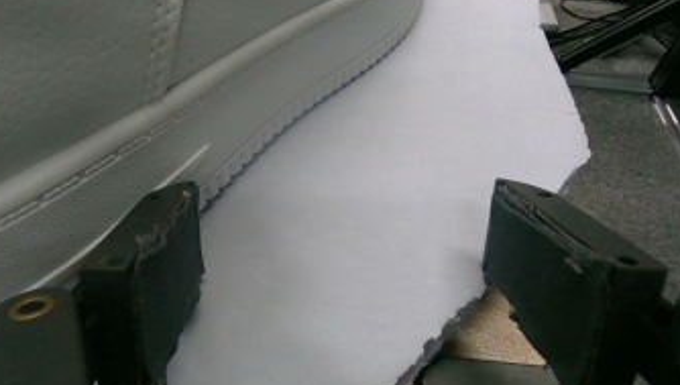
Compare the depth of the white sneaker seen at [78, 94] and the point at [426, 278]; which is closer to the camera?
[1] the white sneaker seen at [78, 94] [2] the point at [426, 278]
1

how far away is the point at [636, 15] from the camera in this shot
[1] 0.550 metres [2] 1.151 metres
2

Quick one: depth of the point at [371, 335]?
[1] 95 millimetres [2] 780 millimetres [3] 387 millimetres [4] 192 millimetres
1

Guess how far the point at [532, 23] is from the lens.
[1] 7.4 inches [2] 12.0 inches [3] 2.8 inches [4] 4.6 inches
1

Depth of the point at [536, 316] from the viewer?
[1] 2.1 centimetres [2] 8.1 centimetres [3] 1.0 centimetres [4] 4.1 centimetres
2

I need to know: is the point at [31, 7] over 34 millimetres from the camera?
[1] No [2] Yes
2

